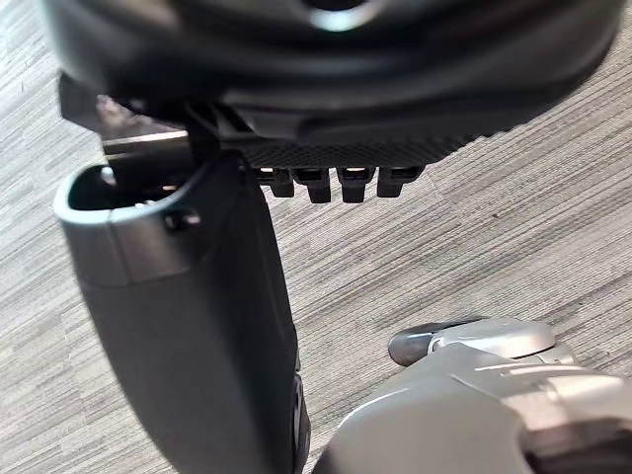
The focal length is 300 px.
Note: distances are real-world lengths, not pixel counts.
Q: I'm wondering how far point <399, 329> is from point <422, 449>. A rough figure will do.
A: Approx. 49 cm.
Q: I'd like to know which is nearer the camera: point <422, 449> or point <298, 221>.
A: Point <422, 449>.
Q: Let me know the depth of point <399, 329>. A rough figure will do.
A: Approx. 56 cm.
